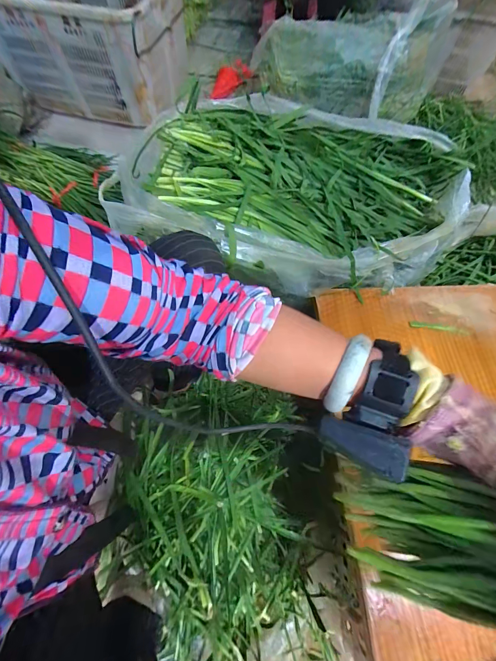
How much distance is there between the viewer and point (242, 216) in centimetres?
46.3

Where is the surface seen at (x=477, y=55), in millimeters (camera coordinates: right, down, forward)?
(869, -1044, 1133)

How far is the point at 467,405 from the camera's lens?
210 millimetres

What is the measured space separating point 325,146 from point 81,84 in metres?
1.286

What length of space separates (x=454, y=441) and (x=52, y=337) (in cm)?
27.9

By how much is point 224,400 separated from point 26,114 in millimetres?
1726

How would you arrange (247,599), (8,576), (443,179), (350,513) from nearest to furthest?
(8,576)
(350,513)
(247,599)
(443,179)

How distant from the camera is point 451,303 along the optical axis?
0.504m

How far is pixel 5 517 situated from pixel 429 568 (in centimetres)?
31.2

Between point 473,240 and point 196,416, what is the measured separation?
2.646ft

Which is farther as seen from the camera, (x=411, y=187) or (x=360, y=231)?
(x=411, y=187)

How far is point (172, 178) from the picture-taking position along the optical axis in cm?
44.6

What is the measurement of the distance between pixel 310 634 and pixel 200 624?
0.584 feet

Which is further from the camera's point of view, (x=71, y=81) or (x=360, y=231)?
(x=71, y=81)

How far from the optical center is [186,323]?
0.234m

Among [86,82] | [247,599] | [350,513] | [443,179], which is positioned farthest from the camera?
[86,82]

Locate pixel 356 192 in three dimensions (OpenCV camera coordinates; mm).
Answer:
(201, -256, 553)

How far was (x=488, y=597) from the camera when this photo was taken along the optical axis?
0.674ft

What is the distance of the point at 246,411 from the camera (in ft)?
2.057

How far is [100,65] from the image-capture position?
108.4 cm

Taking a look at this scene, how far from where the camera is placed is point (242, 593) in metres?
0.477

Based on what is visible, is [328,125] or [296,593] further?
[328,125]

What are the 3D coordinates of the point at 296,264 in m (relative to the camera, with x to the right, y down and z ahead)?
(0.076, -0.104, 0.467)
